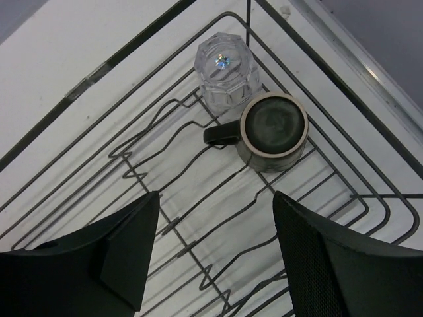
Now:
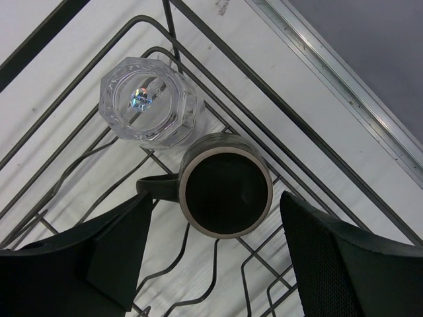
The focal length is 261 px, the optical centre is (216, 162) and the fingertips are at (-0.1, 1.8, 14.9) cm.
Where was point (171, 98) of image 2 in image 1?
[242, 61]
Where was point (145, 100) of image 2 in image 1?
[224, 62]
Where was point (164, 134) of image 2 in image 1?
[232, 85]
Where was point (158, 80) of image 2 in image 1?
[235, 51]
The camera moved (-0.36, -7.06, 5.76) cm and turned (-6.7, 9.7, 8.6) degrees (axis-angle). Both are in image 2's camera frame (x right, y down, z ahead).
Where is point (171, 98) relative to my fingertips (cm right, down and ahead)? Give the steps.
Match in image 1: (242, 61)
Lens distortion: small
Without the rotation = (242, 61) rotated by (6.7, -9.7, -8.6) degrees = (179, 24)
Shift in y = 24 - 98 = -74 px
Pixels from centre = 24 - 162 = -138 px
Depth = (focal length * move down - pixels from centre * move ahead) / shift = (261 * (-7.06) - (-138) * 5.76) / (-74) = (-1842.66 - (-794.88)) / (-74) = -1047.78 / (-74) = 14.2 cm
Right of the camera = (x - centre x) * depth / focal length = (171 - 216) * 14.2 / 261 = -2.4 cm
Down from the camera = (y - centre y) * depth / focal length = (98 - 162) * 14.2 / 261 = -3.5 cm
From the fingertips = (right, down, depth) - fingertips = (-2.4, -3.5, 14.2) - (-0.1, 1.8, 14.9) = (-2.3, -5.3, -0.7) cm
Would the fingertips close on that exact spot? no
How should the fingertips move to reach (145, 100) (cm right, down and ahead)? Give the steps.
Match in image 1: (224, 62)
Lens distortion: small
Without the rotation = (224, 62) rotated by (6.7, -9.7, -8.6) degrees = (160, 27)
Shift in y = 27 - 100 = -73 px
Pixels from centre = 27 - 162 = -135 px
Depth = (focal length * move down - pixels from centre * move ahead) / shift = (261 * (-7.06) - (-135) * 5.76) / (-73) = (-1842.66 - (-777.6)) / (-73) = -1065.06 / (-73) = 14.6 cm
Right of the camera = (x - centre x) * depth / focal length = (145 - 216) * 14.6 / 261 = -4.0 cm
Down from the camera = (y - centre y) * depth / focal length = (100 - 162) * 14.6 / 261 = -3.5 cm
From the fingertips = (right, down, depth) - fingertips = (-4.0, -3.5, 14.6) - (-0.1, 1.8, 14.9) = (-3.9, -5.3, -0.3) cm
Would the fingertips close on that exact spot? no
